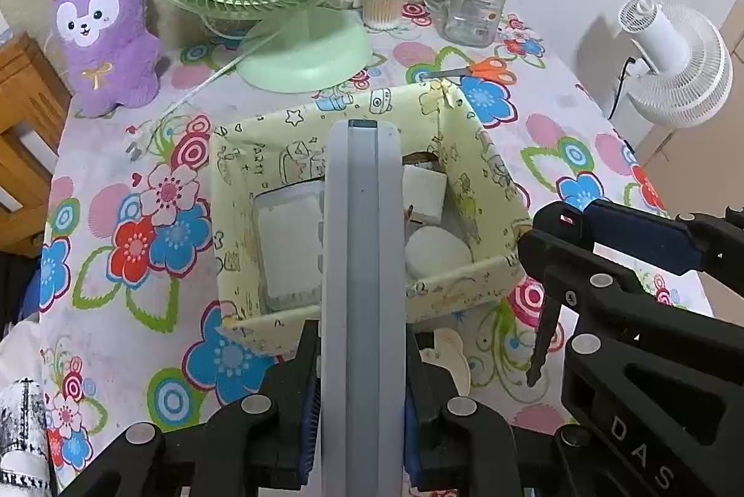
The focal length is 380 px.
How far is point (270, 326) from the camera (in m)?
0.200
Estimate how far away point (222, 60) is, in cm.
44.2
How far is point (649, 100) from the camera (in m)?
0.561
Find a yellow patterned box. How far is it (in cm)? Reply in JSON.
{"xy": [480, 279], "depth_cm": 21.3}
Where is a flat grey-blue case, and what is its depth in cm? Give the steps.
Location: (363, 328)
Edges: (321, 343), (405, 343)
Apparent size = 405 − 321 = 84 px
Actual size ≈ 1.9 cm
Depth = focal length × actual size ÷ apparent size = 380 × 1.9 ÷ 84 = 8.6 cm
